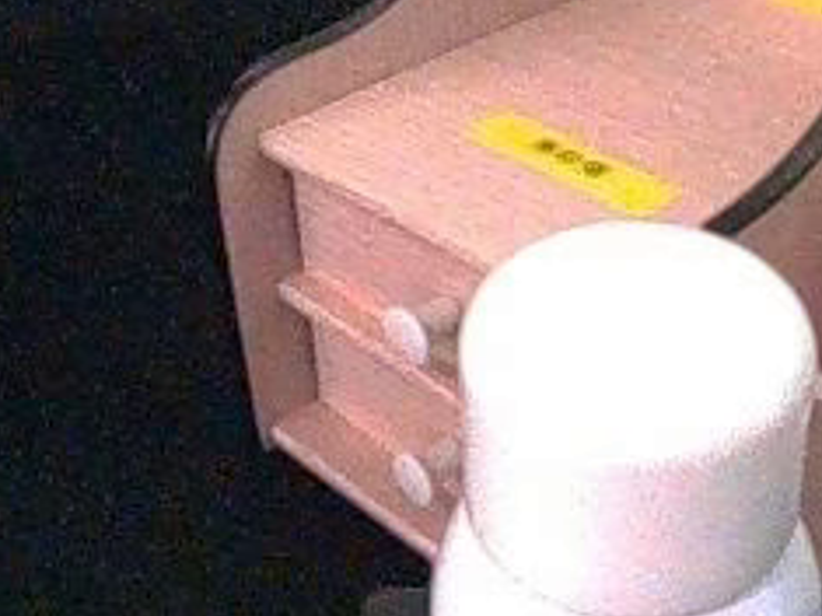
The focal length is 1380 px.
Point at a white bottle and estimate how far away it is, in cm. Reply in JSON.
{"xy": [627, 572], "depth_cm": 12.3}
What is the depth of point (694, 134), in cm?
29.5
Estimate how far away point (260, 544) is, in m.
0.31
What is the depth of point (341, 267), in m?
0.30
